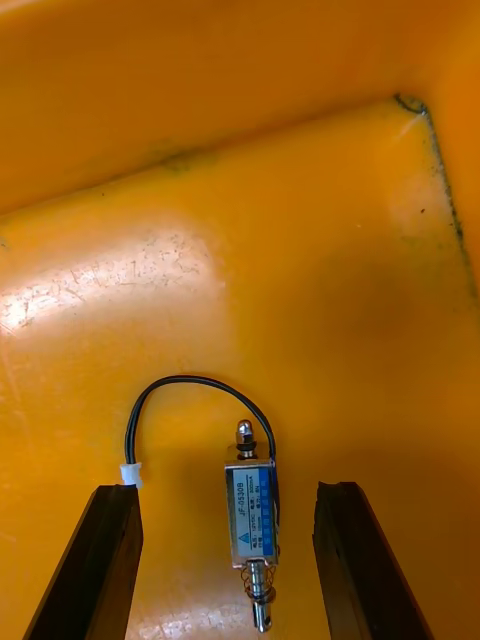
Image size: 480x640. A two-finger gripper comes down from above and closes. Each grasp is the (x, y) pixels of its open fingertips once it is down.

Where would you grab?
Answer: [[193, 507], [310, 508]]

